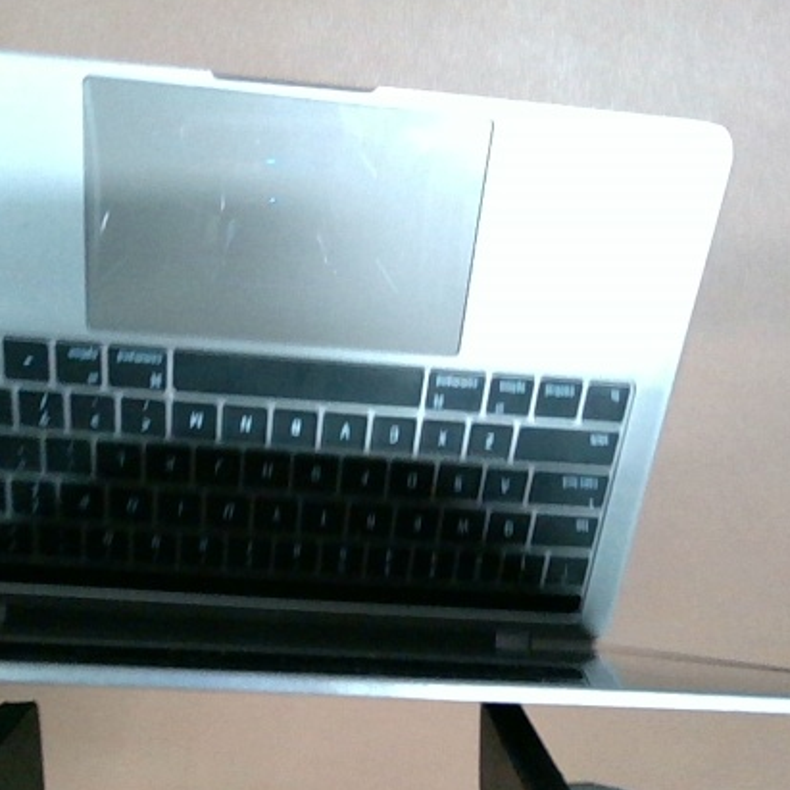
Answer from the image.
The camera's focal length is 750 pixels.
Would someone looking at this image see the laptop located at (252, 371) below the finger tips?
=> no
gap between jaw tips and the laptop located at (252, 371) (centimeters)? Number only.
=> 13.9
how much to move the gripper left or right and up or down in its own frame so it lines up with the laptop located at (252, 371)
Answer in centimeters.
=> left by 1.1 and up by 7.5
